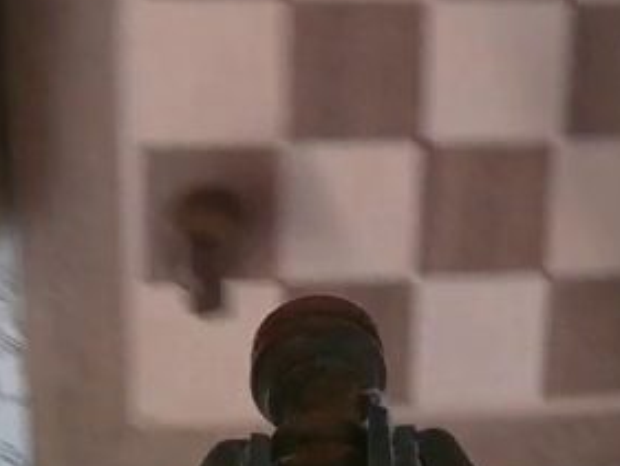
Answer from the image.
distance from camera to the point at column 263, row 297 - 209 millimetres.
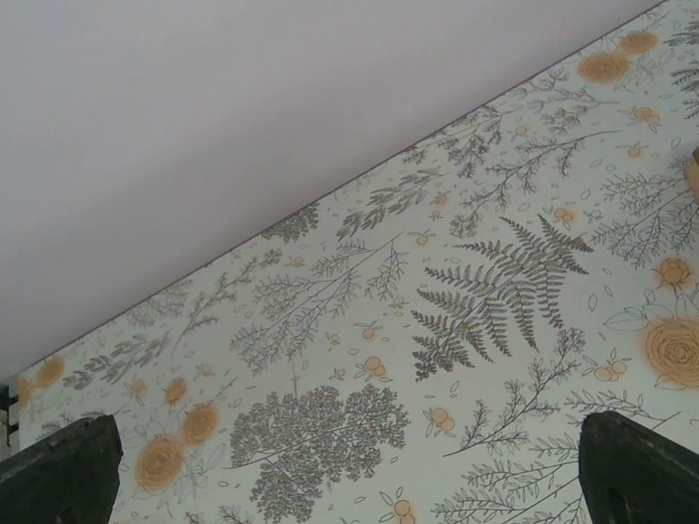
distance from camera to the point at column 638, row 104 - 405 millimetres.
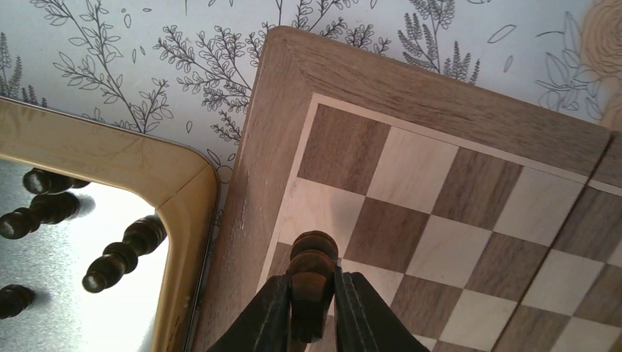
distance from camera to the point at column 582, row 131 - 126 millimetres.
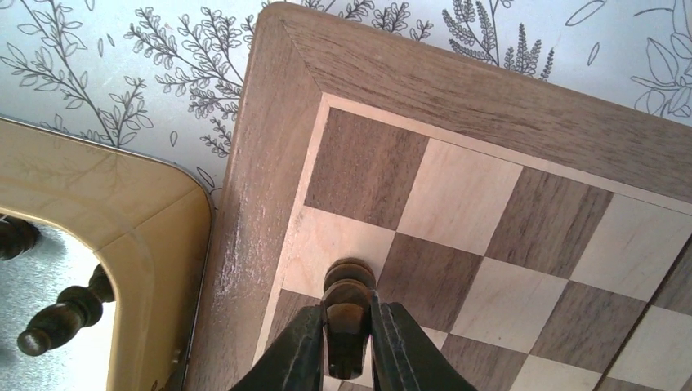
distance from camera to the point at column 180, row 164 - 131 millimetres.
